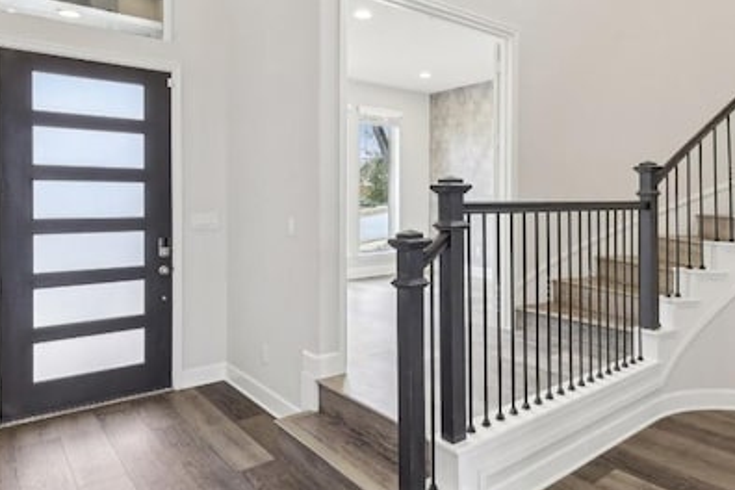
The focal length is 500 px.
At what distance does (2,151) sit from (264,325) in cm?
190

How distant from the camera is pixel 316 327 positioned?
3.02m

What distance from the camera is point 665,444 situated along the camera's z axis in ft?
9.03

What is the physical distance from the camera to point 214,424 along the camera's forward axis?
10.7 ft

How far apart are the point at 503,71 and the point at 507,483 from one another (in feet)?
9.52

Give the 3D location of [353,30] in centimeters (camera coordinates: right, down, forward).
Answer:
(-13, -210, 477)

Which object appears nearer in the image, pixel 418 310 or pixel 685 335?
pixel 418 310

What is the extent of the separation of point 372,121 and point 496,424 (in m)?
5.56

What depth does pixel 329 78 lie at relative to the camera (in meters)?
2.86

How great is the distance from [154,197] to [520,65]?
2942 millimetres

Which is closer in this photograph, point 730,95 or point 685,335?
point 685,335

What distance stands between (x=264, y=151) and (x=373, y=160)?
4131mm

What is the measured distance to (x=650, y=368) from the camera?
3.01 metres

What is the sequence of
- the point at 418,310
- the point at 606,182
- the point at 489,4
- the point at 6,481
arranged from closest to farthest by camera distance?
the point at 418,310, the point at 6,481, the point at 489,4, the point at 606,182

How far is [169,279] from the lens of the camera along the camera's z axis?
3.79 m

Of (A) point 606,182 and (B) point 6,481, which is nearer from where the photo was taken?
(B) point 6,481

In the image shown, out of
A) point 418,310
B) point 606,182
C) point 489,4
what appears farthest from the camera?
point 606,182

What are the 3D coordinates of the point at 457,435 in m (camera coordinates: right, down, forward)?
(0.38, 0.77, 2.11)

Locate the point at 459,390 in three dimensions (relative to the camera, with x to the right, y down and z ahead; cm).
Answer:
(39, 59, 212)

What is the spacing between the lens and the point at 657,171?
303 cm

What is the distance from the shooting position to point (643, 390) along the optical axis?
9.76 feet

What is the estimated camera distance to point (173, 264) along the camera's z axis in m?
3.79

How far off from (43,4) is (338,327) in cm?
281
